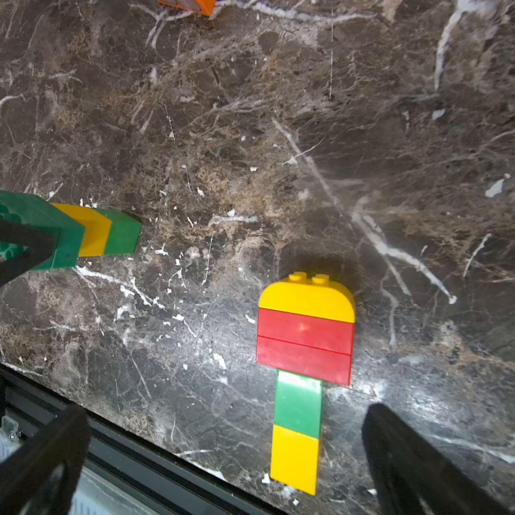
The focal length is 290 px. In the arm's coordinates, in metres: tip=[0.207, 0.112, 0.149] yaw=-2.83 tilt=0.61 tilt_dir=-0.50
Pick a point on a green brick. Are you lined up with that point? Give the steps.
Green brick: at (297, 412)
Spot straight below the gripper: (299, 331)
Offset right in the image ~ -0.001 m
Offset up in the image ~ -0.052 m
Image right, in the arm's axes = (cos(yaw), sin(yaw)) = (cos(-2.83), sin(-2.83)) = (-0.952, -0.307)
Image up, in the arm's axes = (-sin(yaw), cos(yaw)) = (0.307, -0.952)
Move = offset right * image right + offset up * image up = -0.001 * (-0.952, -0.307) + (-0.052) * (0.307, -0.952) = (-0.015, 0.050) m
Target = tip + move = (0.207, 0.112) + (-0.015, 0.050) = (0.192, 0.162) m
Length of the move = sqrt((-0.015)**2 + 0.050**2) = 0.052 m
Lined up (within 0.02 m)? 0.052 >= 0.02, so no
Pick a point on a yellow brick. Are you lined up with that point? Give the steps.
Yellow brick: at (294, 462)
Spot straight below the gripper: (299, 331)
Offset right in the image ~ -0.003 m
Offset up in the image ~ -0.086 m
Image right, in the arm's axes = (cos(yaw), sin(yaw)) = (cos(-2.83), sin(-2.83)) = (-0.952, -0.307)
Image up, in the arm's axes = (-sin(yaw), cos(yaw)) = (0.307, -0.952)
Move = offset right * image right + offset up * image up = -0.003 * (-0.952, -0.307) + (-0.086) * (0.307, -0.952) = (-0.024, 0.083) m
Target = tip + move = (0.207, 0.112) + (-0.024, 0.083) = (0.183, 0.195) m
Length of the move = sqrt((-0.024)**2 + 0.083**2) = 0.086 m
Lined up (within 0.02 m)? 0.086 >= 0.02, so no
